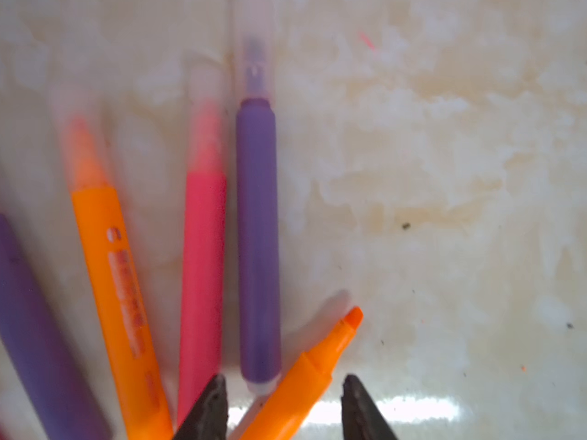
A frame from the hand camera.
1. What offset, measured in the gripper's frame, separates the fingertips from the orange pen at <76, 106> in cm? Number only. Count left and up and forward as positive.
(7.8, 7.0, 6.4)
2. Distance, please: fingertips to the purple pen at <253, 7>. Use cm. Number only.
13.3
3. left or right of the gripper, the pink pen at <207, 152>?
left
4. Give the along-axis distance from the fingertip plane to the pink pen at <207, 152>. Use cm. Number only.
5.5
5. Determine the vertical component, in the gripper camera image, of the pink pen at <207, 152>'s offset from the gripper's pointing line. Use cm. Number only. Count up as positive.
5.5
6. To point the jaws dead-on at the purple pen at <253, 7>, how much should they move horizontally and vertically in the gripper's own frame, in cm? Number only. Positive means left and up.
(1.0, 10.3)
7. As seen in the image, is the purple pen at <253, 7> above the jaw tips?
yes
